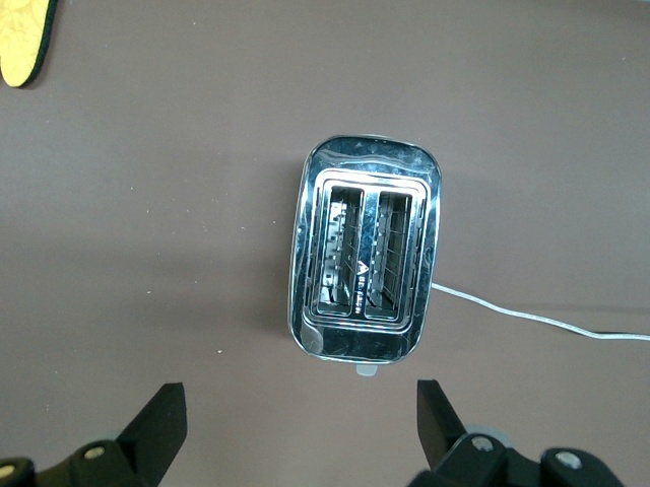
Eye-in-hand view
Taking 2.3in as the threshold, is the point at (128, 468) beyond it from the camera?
yep
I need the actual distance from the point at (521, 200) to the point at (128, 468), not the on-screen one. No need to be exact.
approx. 63cm
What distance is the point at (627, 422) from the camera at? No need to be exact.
approx. 64cm
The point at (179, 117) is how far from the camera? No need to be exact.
approx. 58cm
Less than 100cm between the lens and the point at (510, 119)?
yep
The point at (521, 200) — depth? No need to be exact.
approx. 60cm
